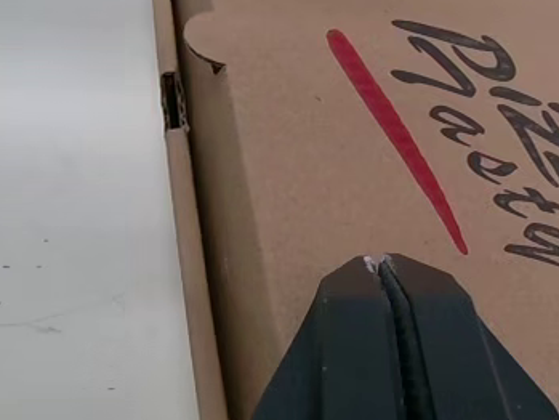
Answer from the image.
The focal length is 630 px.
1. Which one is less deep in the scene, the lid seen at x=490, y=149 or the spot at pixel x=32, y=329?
lid seen at x=490, y=149
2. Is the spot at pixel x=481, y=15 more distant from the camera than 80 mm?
yes
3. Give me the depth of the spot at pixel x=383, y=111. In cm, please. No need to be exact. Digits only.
13
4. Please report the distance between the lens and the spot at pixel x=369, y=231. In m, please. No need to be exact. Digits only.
0.11
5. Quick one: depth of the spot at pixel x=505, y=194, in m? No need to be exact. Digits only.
0.13
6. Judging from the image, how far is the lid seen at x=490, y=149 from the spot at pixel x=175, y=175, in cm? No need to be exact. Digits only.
7
